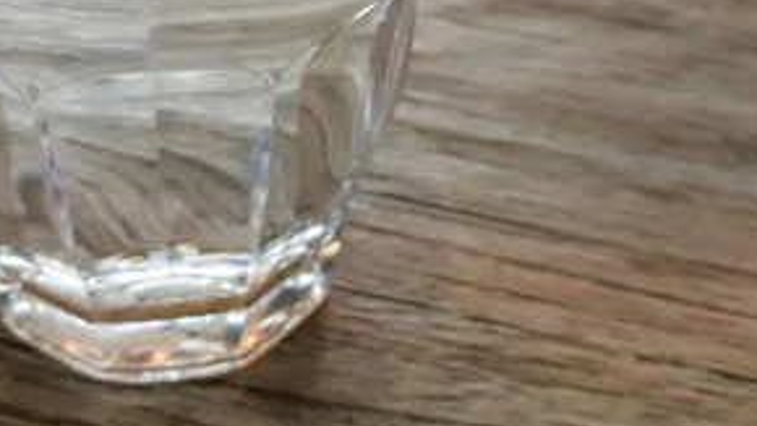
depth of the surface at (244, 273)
0.34 m
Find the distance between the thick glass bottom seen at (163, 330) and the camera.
0.34 m
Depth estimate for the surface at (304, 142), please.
0.34 m
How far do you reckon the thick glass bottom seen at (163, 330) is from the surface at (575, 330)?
0.05 m
